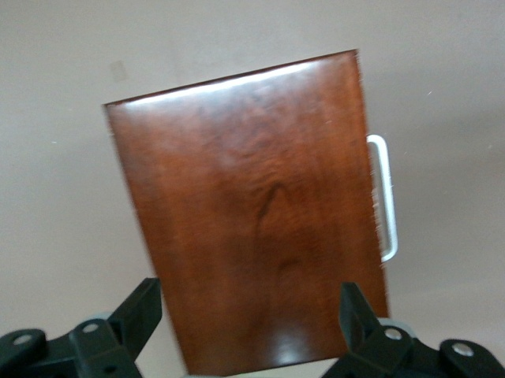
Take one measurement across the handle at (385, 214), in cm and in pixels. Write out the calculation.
Physical span ≈ 22.6 cm
Endpoints: (376, 135), (391, 257)
Span in the image = √((391 − 376)² + (257 − 135)²) = 123 px
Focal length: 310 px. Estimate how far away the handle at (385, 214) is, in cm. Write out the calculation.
Depth = focal length × physical span / span in the image = 310 × 22.6 / 123 = 57.0 cm
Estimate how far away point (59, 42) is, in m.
0.487
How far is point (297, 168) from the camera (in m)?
0.319
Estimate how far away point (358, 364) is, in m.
0.086
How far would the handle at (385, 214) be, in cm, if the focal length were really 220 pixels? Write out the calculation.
Depth = focal length × physical span / span in the image = 220 × 22.6 / 123 = 40.4 cm
